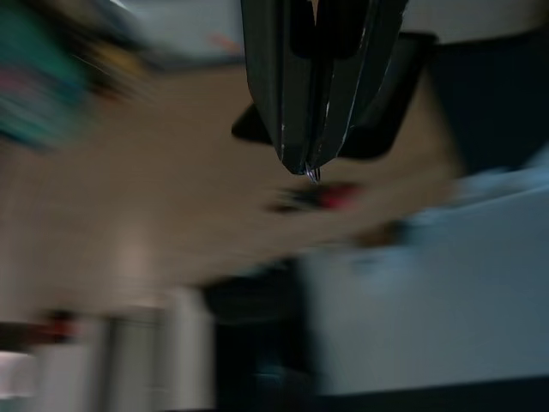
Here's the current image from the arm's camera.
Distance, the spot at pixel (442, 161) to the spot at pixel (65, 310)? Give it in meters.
Around 0.980 meters, point to point.
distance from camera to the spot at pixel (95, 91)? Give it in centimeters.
25.6 centimeters, roughly.
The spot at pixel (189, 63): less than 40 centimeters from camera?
Yes.
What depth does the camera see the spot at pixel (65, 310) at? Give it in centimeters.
The camera is 91.3 centimeters from the spot at pixel (65, 310).
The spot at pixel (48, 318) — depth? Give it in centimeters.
89.2 centimeters from the camera.
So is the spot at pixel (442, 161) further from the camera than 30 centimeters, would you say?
Yes.
